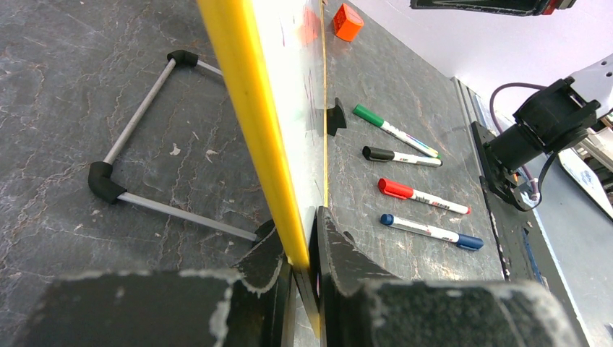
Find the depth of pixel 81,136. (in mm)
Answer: approx. 184mm
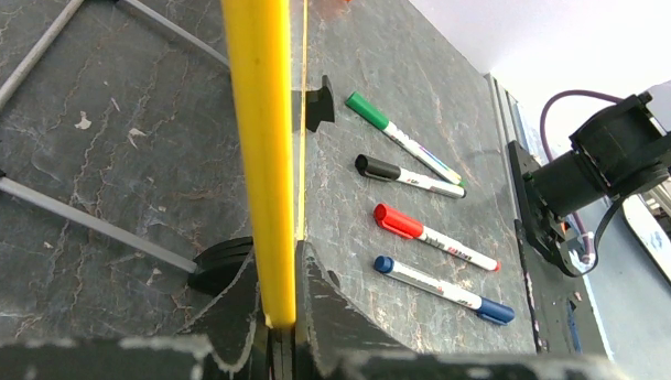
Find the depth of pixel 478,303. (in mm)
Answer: approx. 345mm
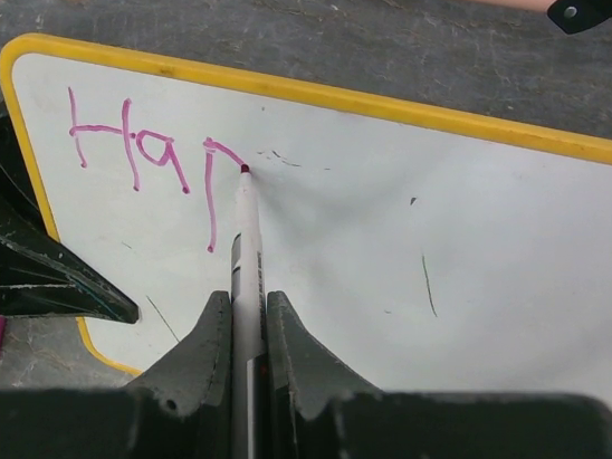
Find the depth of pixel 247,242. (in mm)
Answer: approx. 150mm
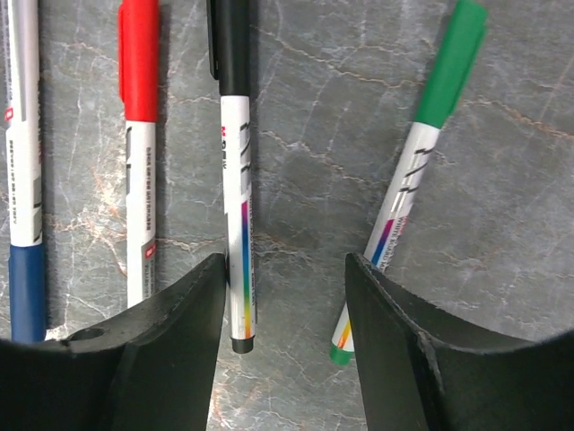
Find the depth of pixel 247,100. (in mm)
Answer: approx. 136mm
